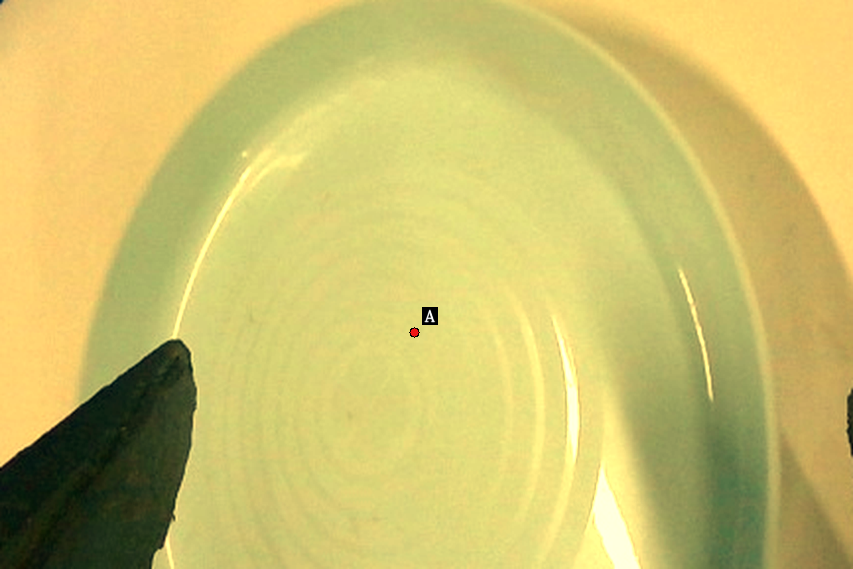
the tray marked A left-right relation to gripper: left
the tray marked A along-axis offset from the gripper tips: 0.06 m
